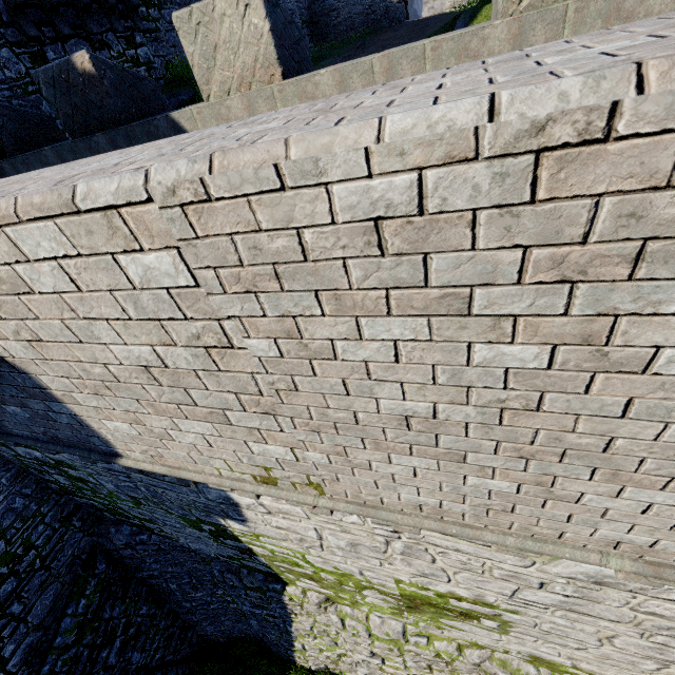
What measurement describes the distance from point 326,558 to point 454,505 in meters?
4.91

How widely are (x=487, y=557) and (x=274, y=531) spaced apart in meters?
3.46

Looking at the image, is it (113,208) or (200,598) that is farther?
(200,598)

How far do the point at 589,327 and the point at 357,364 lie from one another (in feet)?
2.85

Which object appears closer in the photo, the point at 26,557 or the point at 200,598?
the point at 26,557

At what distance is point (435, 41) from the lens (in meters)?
3.69

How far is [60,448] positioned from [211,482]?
212 cm

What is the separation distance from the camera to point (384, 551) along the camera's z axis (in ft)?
16.0

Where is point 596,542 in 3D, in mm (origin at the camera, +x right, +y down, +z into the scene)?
(1557, 1233, 2029)

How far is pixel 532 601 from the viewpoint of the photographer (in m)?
4.59

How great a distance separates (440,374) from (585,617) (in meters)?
5.40

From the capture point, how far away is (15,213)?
1.49 metres

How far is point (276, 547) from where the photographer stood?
659cm

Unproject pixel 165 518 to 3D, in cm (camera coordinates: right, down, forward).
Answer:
(-391, 410, 766)

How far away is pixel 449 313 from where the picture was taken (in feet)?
3.99

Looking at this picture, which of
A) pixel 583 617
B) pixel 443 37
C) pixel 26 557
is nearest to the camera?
pixel 443 37

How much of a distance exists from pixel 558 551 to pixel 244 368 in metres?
2.27

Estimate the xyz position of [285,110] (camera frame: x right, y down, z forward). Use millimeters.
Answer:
(-260, -1131, 1679)

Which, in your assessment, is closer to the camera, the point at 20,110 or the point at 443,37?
the point at 443,37

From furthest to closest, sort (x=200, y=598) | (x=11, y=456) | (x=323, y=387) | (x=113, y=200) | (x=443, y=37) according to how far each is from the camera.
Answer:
(x=200, y=598) → (x=11, y=456) → (x=443, y=37) → (x=323, y=387) → (x=113, y=200)

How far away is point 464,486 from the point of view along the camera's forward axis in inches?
79.3

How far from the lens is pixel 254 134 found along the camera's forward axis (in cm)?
124

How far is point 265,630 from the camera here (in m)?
11.1
